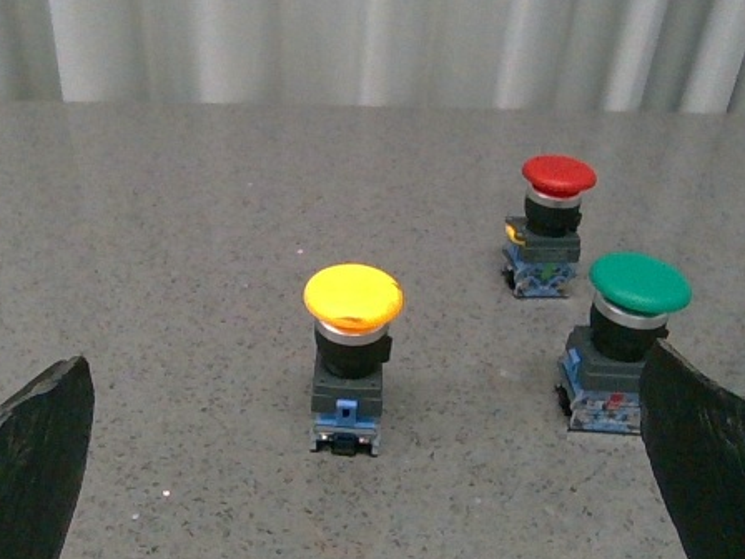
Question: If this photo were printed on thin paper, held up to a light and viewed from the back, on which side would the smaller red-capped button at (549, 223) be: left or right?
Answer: left

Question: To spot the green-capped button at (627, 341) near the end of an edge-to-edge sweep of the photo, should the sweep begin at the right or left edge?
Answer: left

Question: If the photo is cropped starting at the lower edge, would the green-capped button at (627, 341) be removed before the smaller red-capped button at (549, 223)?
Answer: yes

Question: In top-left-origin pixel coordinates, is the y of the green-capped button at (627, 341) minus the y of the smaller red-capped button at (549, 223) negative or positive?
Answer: positive

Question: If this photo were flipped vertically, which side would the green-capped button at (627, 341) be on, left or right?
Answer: right

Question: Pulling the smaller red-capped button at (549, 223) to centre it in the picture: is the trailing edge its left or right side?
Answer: right

